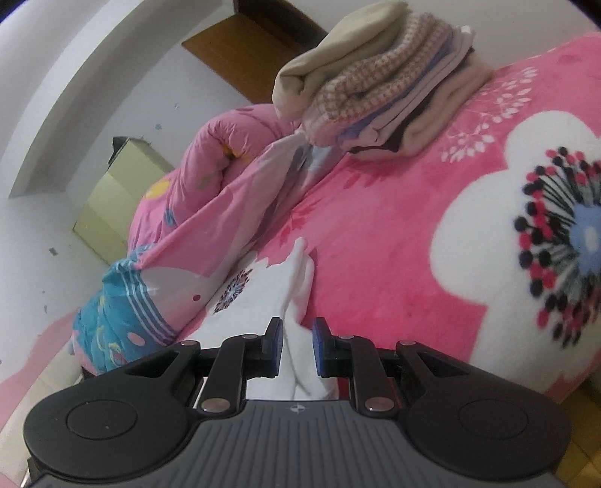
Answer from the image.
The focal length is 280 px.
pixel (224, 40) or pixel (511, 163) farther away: Pixel (224, 40)
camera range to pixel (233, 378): 6.8 cm
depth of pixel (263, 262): 55.0 cm
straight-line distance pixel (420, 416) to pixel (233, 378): 4.7 cm
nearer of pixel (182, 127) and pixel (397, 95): Pixel (397, 95)
